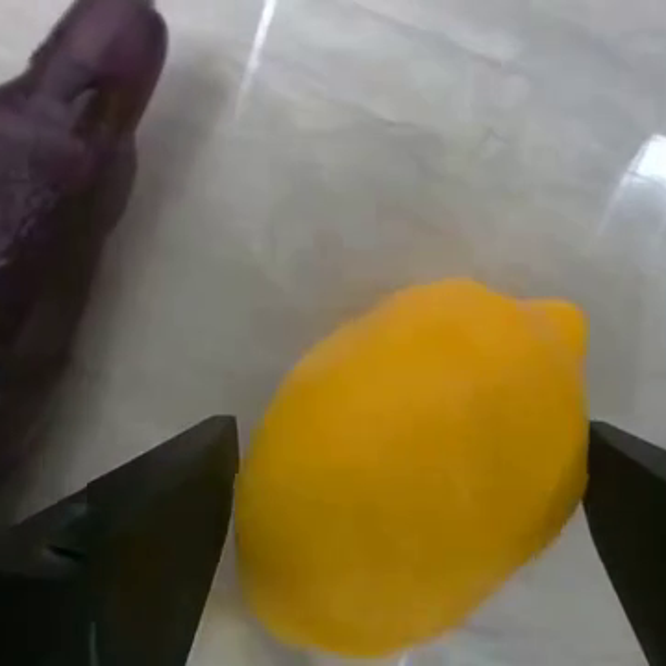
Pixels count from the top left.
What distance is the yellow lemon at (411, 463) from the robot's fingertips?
That's about 1.8 centimetres.
